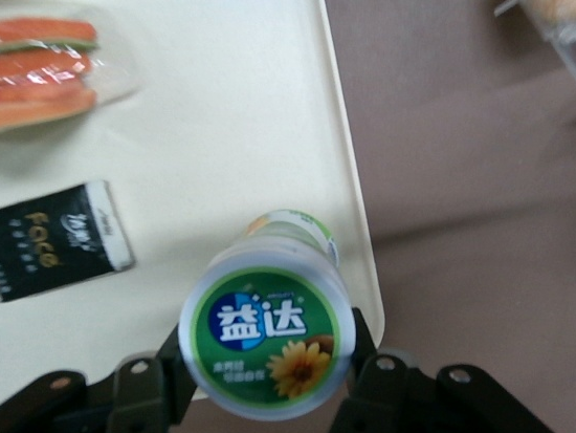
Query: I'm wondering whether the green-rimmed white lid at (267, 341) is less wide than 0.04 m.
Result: no
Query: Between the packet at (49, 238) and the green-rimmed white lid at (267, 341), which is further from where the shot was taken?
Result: the packet
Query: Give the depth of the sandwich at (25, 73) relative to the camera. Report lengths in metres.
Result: 0.20 m
